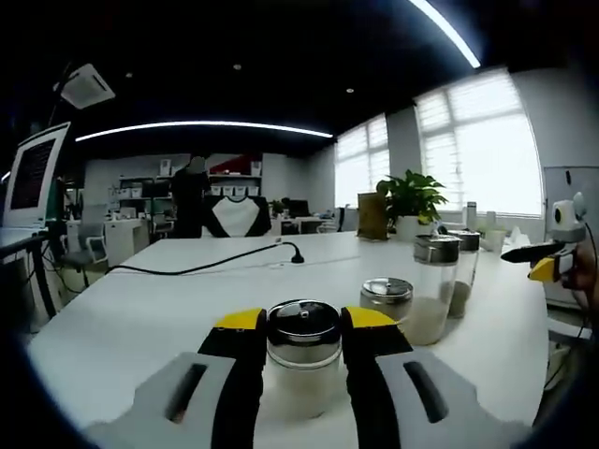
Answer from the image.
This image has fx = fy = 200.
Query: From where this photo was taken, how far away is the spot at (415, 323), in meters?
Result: 0.17 m
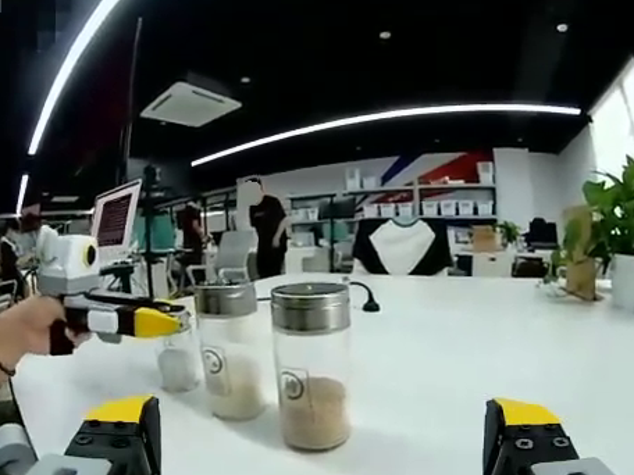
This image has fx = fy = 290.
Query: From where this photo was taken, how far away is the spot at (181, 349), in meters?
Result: 0.27 m
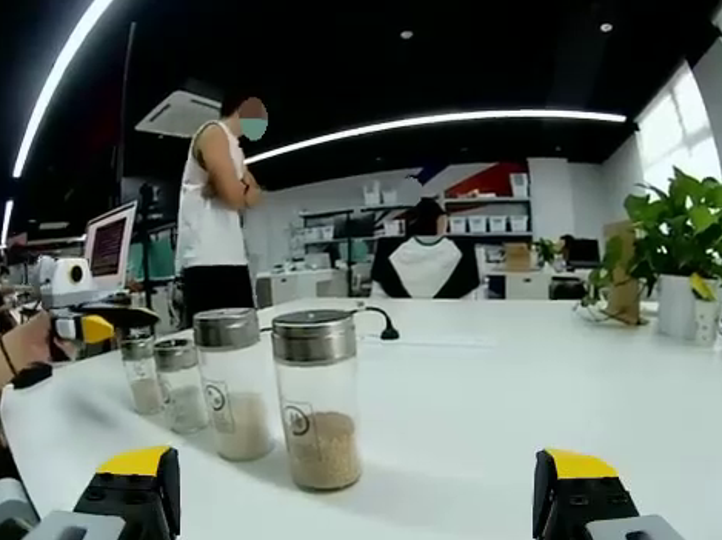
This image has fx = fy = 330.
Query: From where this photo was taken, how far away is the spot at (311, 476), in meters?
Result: 0.19 m
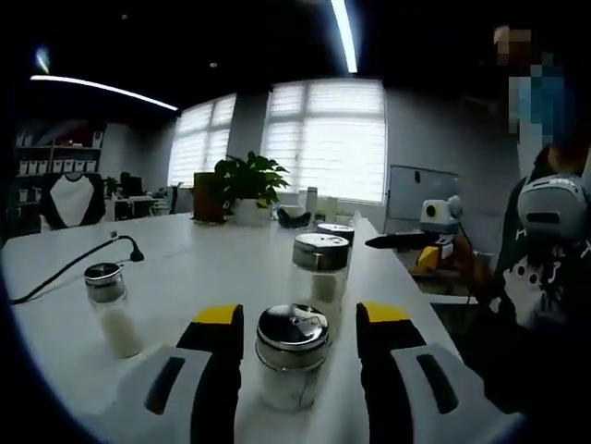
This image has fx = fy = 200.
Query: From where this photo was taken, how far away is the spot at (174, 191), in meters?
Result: 1.55 m
